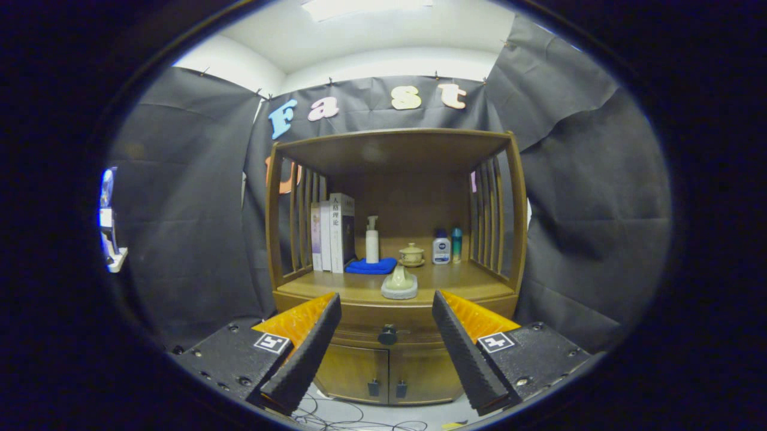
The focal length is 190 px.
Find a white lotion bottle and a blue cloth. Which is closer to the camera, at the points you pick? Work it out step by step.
White lotion bottle: pixel (371, 234), depth ≈ 66.1 cm
Blue cloth: pixel (358, 267), depth ≈ 56.0 cm
Compare the depths: 56.0 < 66.1
Answer: blue cloth
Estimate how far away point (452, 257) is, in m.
0.668
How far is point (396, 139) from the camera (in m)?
0.403
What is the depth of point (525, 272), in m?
0.830
